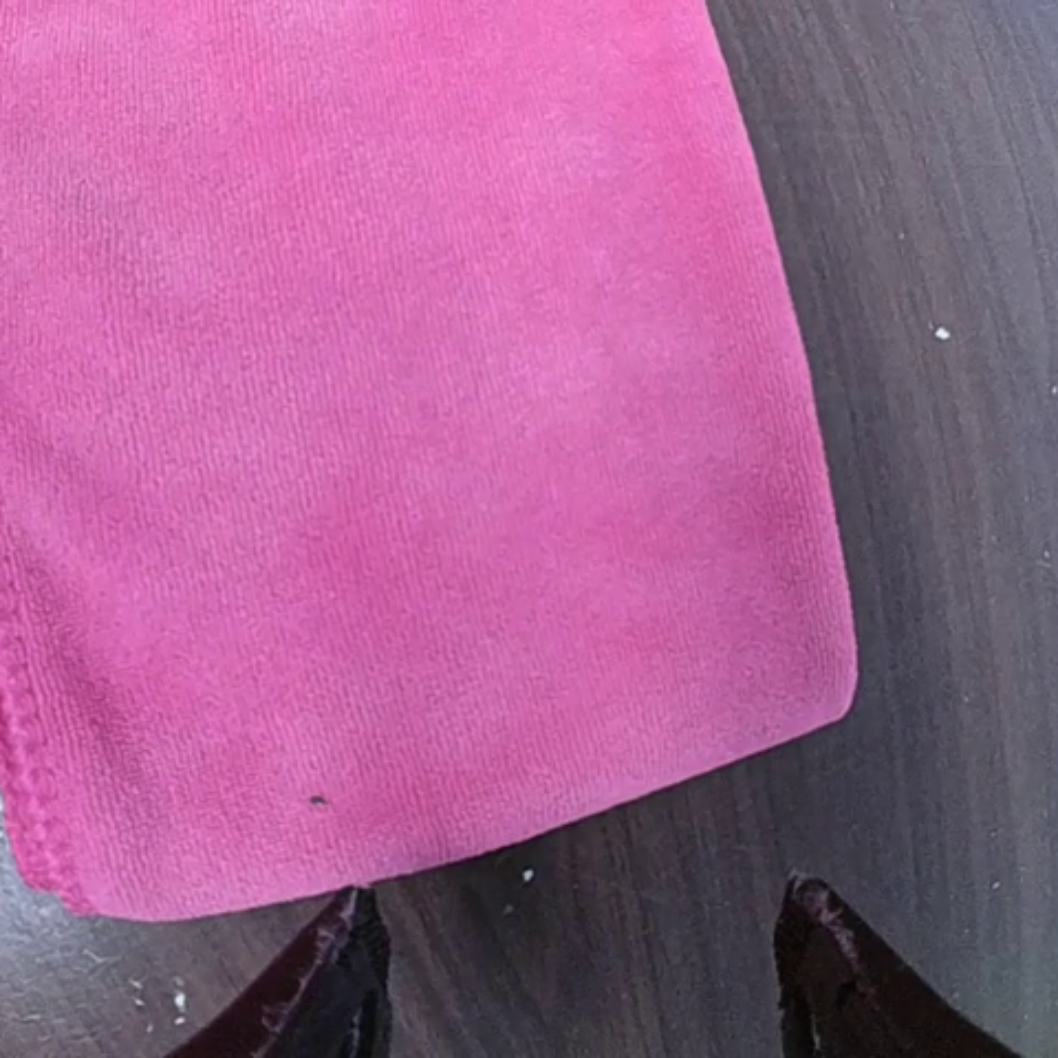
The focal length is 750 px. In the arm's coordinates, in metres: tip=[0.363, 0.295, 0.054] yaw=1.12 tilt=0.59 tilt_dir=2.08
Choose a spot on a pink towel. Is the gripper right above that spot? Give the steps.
Pink towel: pixel (397, 519)
Going straight down, the gripper lands at: (505, 835)
Gap right in the picture ~ -0.021 m
Gap up in the picture ~ 0.057 m
Picture right, in the arm's axes = (cos(yaw), sin(yaw)) = (cos(1.12), sin(1.12)) = (0.436, 0.900)
Picture up, in the arm's axes = (-sin(yaw), cos(yaw)) = (-0.900, 0.436)
Move = gap right * picture right + gap up * picture up = -0.021 * (0.436, 0.900) + 0.057 * (-0.900, 0.436) = (-0.060, 0.006) m
Target = tip + move = (0.363, 0.295) + (-0.060, 0.006) = (0.303, 0.301) m
Distance to move = sqrt((-0.060)**2 + 0.006**2) = 0.060 m
Lined up (within 0.02 m)? 0.060 >= 0.02, so no
